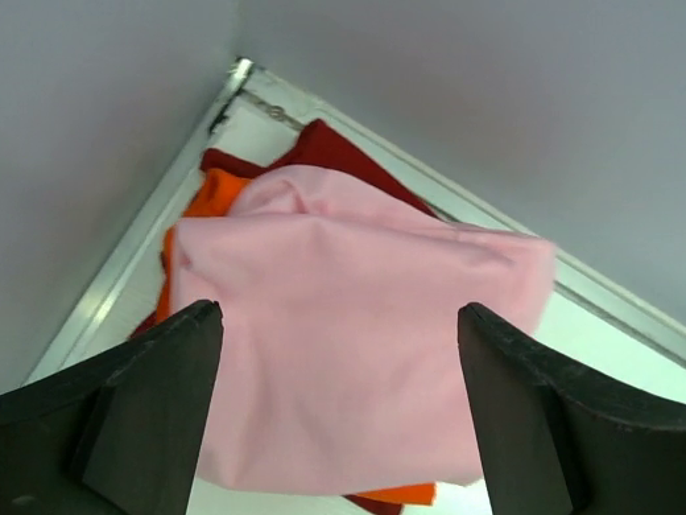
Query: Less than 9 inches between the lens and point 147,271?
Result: no
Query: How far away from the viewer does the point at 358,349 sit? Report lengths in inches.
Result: around 12.7 inches
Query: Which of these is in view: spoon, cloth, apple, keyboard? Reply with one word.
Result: Cloth
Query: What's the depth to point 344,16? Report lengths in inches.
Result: around 13.0 inches
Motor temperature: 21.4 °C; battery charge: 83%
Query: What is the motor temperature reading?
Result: The motor temperature is 21.4 °C.
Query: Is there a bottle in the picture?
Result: No, there is no bottle in view.
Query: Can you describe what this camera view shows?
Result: A loose stack of cloths in pink, orange and dark red lies on a white surface in a corner between two plain greyish walls. Two dark gripper fingers reach in from the lower left and lower right.
